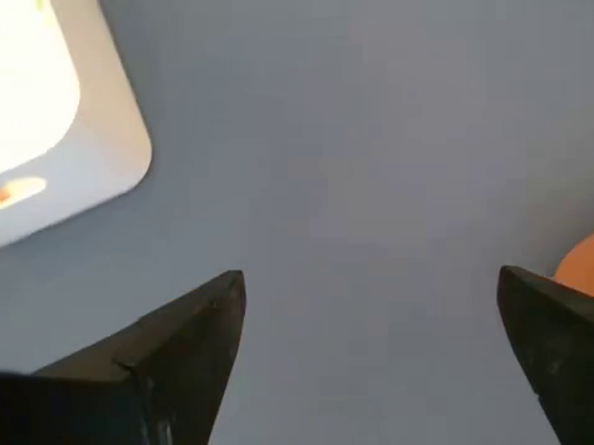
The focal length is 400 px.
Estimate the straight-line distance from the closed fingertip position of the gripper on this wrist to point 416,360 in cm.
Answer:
12.3

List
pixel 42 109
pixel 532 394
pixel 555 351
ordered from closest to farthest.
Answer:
pixel 555 351, pixel 532 394, pixel 42 109

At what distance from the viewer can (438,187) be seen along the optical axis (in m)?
0.222

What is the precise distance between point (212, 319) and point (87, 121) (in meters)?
0.129

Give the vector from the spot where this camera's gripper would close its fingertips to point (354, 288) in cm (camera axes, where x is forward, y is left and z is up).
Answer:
(11.1, -1.3, -1.8)

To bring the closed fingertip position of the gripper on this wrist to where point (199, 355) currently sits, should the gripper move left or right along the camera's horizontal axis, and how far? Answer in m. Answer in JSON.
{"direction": "left", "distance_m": 0.038}

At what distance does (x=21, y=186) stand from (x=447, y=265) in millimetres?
216

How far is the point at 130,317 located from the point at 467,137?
8.59 inches

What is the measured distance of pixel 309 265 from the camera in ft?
0.737

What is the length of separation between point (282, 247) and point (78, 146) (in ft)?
0.360

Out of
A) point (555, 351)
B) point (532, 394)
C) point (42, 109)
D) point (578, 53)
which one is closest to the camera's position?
point (555, 351)

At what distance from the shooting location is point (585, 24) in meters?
0.225

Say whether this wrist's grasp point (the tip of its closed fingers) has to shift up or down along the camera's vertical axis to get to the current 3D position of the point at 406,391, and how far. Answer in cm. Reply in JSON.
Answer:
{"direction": "down", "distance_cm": 7.1}

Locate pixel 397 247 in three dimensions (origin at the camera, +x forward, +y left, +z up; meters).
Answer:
(0.220, -0.056, -0.014)

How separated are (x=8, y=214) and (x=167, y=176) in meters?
0.079

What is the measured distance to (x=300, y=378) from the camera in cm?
21.5

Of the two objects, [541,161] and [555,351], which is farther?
[541,161]

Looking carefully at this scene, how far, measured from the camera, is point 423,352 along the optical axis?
0.684ft

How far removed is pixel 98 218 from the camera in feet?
0.810

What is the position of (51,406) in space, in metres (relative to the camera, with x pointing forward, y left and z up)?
(0.045, 0.026, -0.020)

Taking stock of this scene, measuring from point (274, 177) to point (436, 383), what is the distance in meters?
0.144

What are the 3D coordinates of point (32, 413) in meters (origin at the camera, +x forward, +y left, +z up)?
(0.043, 0.027, -0.019)

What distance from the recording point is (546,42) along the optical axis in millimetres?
227

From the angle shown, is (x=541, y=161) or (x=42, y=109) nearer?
(x=541, y=161)

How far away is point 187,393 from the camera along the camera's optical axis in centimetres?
7.6

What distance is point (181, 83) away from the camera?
25.4 centimetres

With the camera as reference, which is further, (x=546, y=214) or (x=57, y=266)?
(x=57, y=266)
